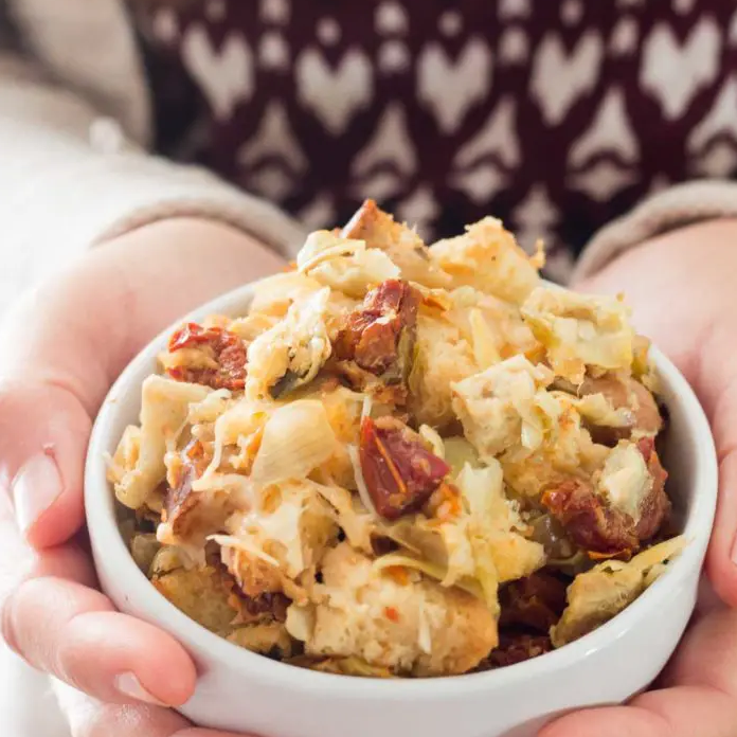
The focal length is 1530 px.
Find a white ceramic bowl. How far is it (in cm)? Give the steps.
Position in the image: (424, 707)
Edge pixels: (112, 598), (676, 642)
Size in the image = sqrt((676 - 112)^2 + (642 - 598)^2) = 566 px
Real size ≈ 10.6 cm
Distance from the camera = focal length * real size / size in the image = 1530 * 10.6 / 566 = 28.7 cm
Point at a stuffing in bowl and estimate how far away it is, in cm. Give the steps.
Position in the image: (399, 461)
Edge pixels: (109, 474), (655, 444)
Size in the image = sqrt((655 - 109)^2 + (474 - 444)^2) = 547 px
Real size ≈ 10.7 cm
Distance from the camera = focal length * real size / size in the image = 1530 * 10.7 / 547 = 29.9 cm
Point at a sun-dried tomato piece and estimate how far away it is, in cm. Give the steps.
Position in the image: (608, 519)
Edge pixels: (561, 523), (667, 497)
Size in the image = sqrt((667 - 561)^2 + (523 - 497)^2) = 109 px
Real size ≈ 2.1 cm
Distance from the camera = focal length * real size / size in the image = 1530 * 2.1 / 109 = 29.5 cm
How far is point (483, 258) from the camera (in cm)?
33.1
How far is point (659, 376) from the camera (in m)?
0.334
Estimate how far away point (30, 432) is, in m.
0.326
